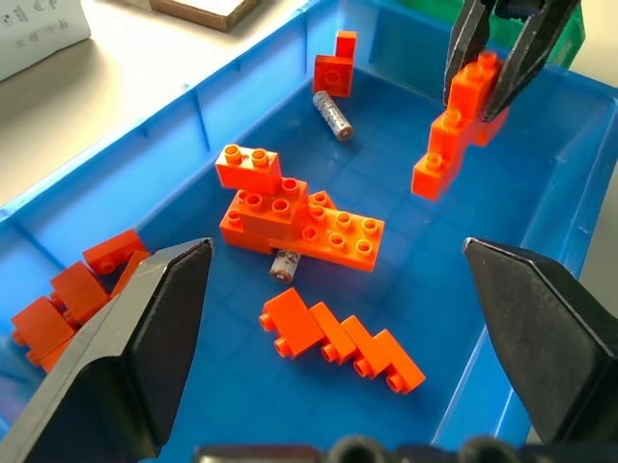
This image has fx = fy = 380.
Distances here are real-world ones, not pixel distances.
The Euclidean distance from the point at x=413, y=367 to the point at x=339, y=32 measures nine inches.
Measured from the camera, the closer of the point at x=202, y=293 and the point at x=55, y=268 is the point at x=202, y=293.
Measured from the camera, the point at x=339, y=32 is eleven inches away.
From the lens, the point at x=578, y=208 is about seven inches away.
Between the point at x=362, y=167 and the point at x=413, y=367, the greater distance from the camera belongs to the point at x=362, y=167.
